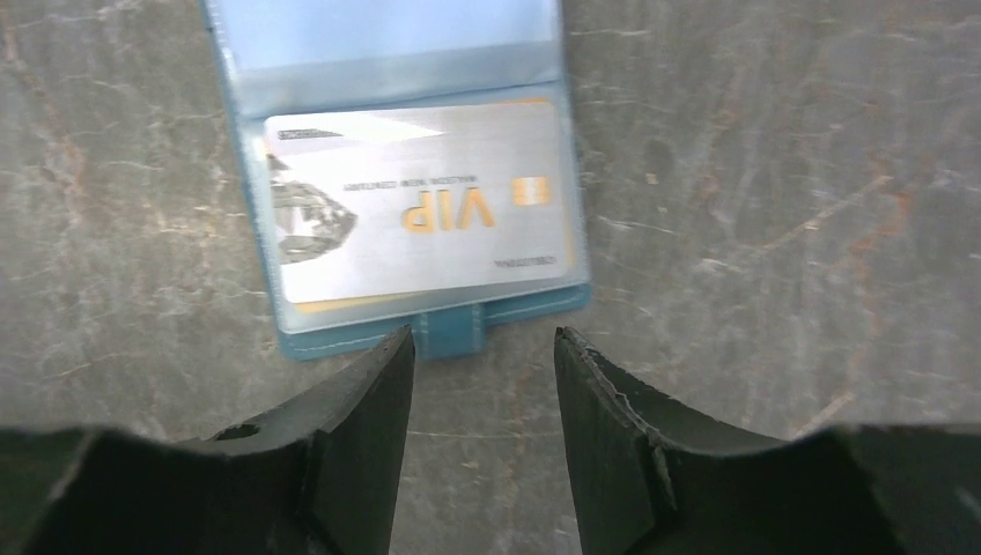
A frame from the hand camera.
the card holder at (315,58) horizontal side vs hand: left
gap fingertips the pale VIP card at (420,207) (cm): 4.2
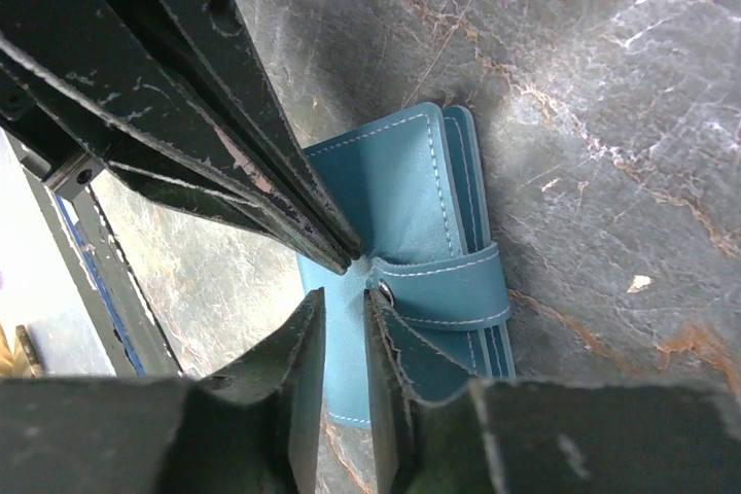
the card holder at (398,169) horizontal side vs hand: right
